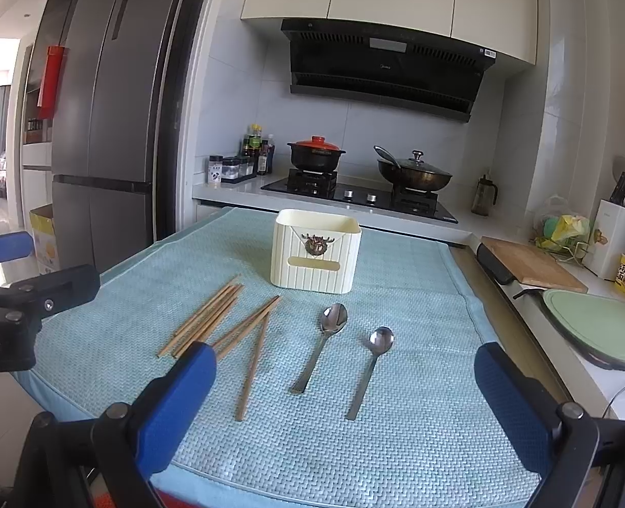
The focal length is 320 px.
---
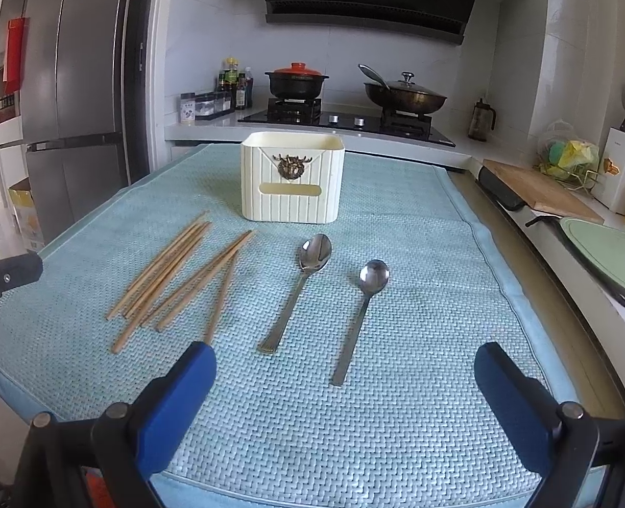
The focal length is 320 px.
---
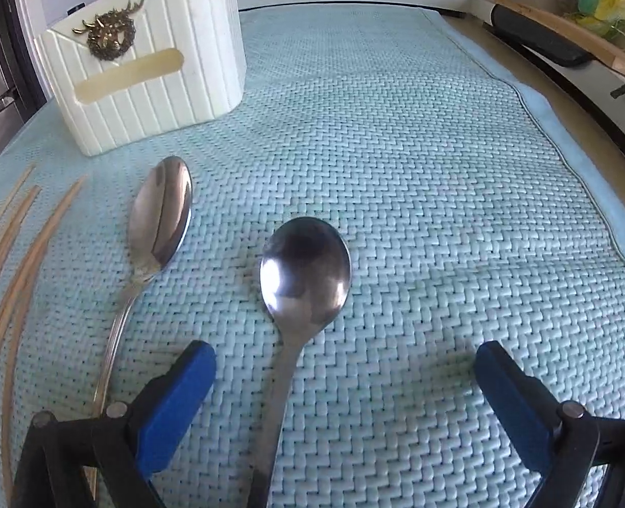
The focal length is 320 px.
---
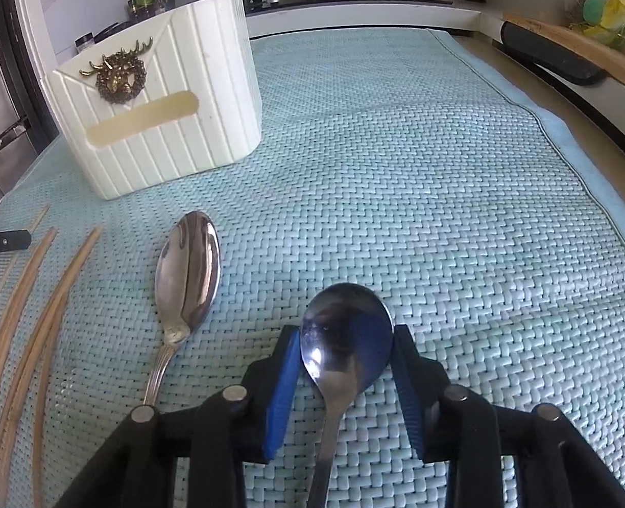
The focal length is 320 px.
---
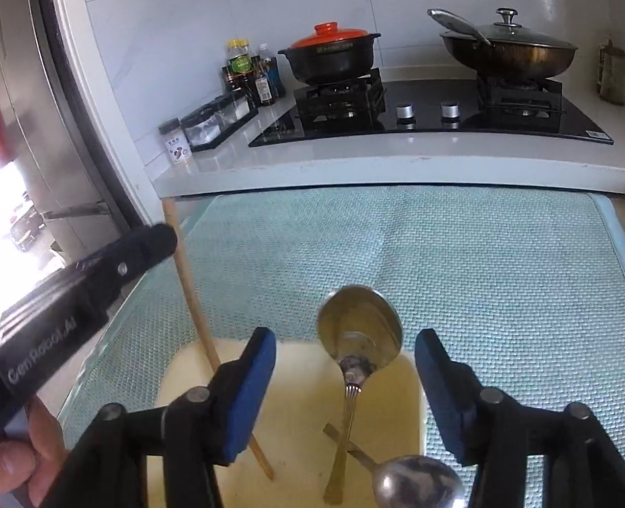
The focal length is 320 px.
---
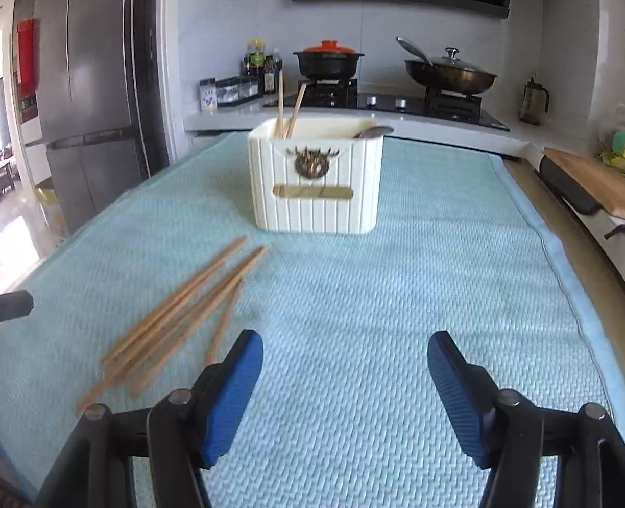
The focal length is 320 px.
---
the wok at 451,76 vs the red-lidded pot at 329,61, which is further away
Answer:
The red-lidded pot.
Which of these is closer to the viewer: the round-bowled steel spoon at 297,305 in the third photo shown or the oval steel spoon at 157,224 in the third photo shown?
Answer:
The round-bowled steel spoon.
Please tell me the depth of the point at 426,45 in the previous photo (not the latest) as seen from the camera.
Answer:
76.3 cm.
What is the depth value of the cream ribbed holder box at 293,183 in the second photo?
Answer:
48.1 cm.
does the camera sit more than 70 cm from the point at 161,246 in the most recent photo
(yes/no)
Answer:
No.
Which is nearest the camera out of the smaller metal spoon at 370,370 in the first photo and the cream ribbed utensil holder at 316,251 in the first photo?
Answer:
The smaller metal spoon.
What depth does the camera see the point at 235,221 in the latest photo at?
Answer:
44.2 cm.
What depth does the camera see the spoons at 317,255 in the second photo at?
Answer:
41.2 cm.
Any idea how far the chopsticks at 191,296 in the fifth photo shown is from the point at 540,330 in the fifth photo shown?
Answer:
32.1 cm.
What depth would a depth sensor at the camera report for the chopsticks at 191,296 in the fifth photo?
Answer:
19.5 cm.
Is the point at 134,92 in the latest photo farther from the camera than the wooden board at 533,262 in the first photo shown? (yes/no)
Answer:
Yes.
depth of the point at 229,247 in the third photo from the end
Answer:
17.3 cm.
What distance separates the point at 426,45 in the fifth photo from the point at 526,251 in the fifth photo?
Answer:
77.8 cm.
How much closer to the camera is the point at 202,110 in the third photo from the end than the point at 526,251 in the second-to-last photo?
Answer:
13.8 cm.
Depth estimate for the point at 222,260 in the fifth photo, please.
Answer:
47.5 cm.
